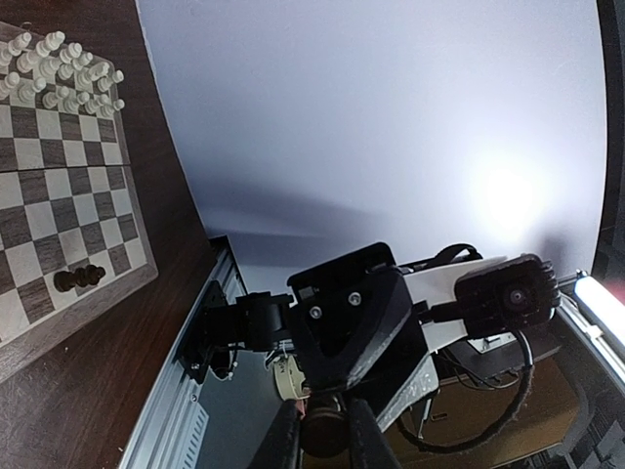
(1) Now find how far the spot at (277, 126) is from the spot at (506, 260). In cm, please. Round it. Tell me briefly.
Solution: Around 51cm.
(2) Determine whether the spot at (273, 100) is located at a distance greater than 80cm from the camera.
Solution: no
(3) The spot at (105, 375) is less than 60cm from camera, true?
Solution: yes
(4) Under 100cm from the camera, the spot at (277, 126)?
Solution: yes
